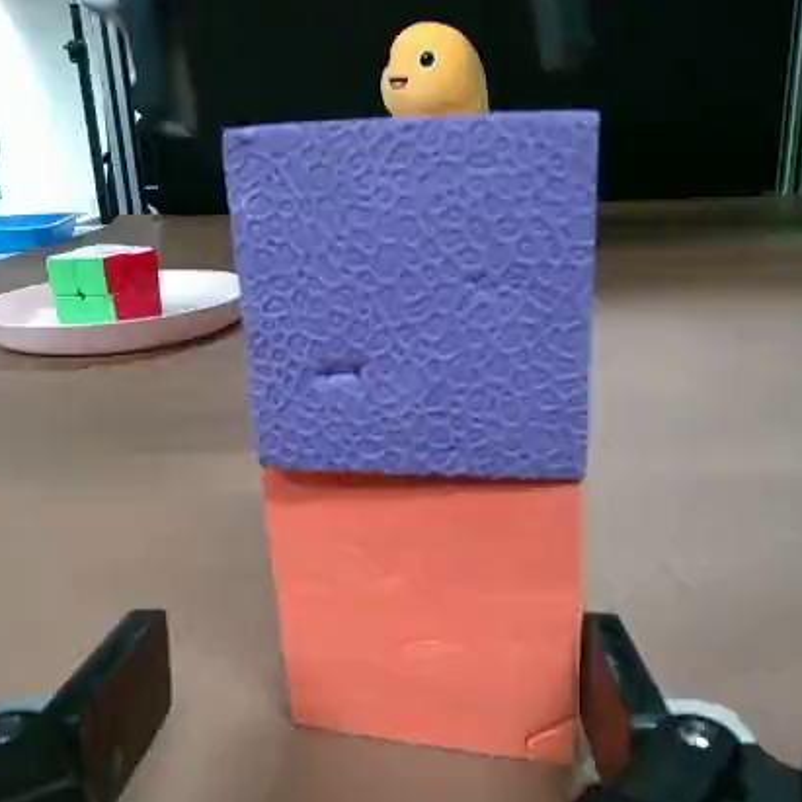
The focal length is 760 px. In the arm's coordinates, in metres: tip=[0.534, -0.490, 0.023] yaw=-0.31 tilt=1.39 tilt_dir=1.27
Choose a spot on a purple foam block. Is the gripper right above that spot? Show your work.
Purple foam block: pixel (410, 293)
Going straight down, the gripper lands at: (379, 626)
Gap right in the picture ≈ 0.011 m
Gap up in the picture ≈ -0.009 m (as if seen from straight overhead; perspective puts the point's pixel above the landing spot)
Picture right, in the arm's axes = (cos(yaw), sin(yaw)) = (cos(-0.31), sin(-0.31)) = (0.952, -0.305)
Picture up, in the arm's axes = (-sin(yaw), cos(yaw)) = (0.305, 0.952)
Move = gap right · picture right + gap up · picture up = 0.011 · (0.952, -0.305) + (-0.009) · (0.305, 0.952) = (0.008, -0.012) m
Goal = tip + move = (0.534, -0.490) + (0.008, -0.012) = (0.542, -0.502) m
Length of the move = √(0.008² + (-0.012)²) = 0.014 m
Lined up (within 0.02 m)? 0.014 < 0.02, so yes
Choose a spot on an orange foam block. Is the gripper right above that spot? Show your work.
Orange foam block: pixel (428, 617)
Going straight down, the gripper lands at: (379, 626)
Gap right in the picture ≈ 0.010 m
Gap up in the picture ≈ -0.006 m
Picture right, in the arm's axes = (cos(yaw), sin(yaw)) = (cos(-0.31), sin(-0.31)) = (0.952, -0.305)
Picture up, in the arm's axes = (-sin(yaw), cos(yaw)) = (0.305, 0.952)
Move = gap right · picture right + gap up · picture up = 0.010 · (0.952, -0.305) + (-0.006) · (0.305, 0.952) = (0.008, -0.009) m
Goal = tip + move = (0.534, -0.490) + (0.008, -0.009) = (0.542, -0.499) m
Length of the move = √(0.008² + (-0.009)²) = 0.012 m
Lined up (within 0.02 m)? 0.012 < 0.02, so yes
